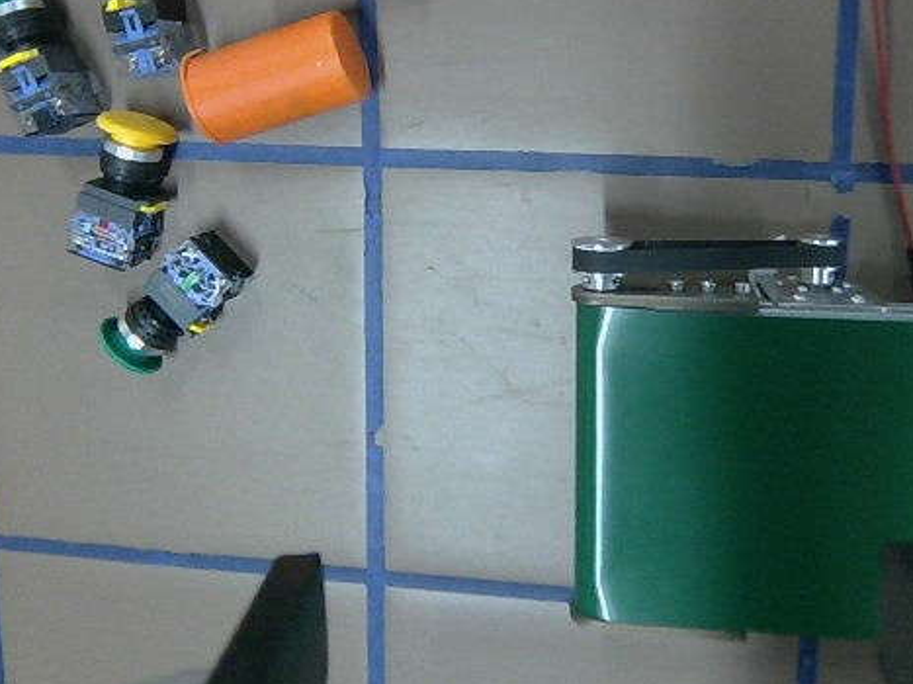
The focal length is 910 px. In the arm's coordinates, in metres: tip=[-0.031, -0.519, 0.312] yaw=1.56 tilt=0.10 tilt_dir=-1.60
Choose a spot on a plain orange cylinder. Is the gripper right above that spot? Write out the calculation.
Plain orange cylinder: at (304, 69)
Where the gripper would land: (612, 311)
Gap right in the image ≈ -0.146 m
Gap up in the image ≈ 0.112 m
Image right, in the arm's axes = (cos(yaw), sin(yaw)) = (cos(1.56), sin(1.56)) = (0.011, 1.000)
Image up, in the arm's axes = (-sin(yaw), cos(yaw)) = (-1.000, 0.011)
Move = gap right * image right + gap up * image up = -0.146 * (0.011, 1.000) + 0.112 * (-1.000, 0.011) = (-0.114, -0.145) m
Goal = tip + move = (-0.031, -0.519) + (-0.114, -0.145) = (-0.145, -0.664) m
Length of the move = sqrt((-0.114)^2 + (-0.145)^2) = 0.184 m
Lined up (within 0.02 m)? 0.184 >= 0.02, so no
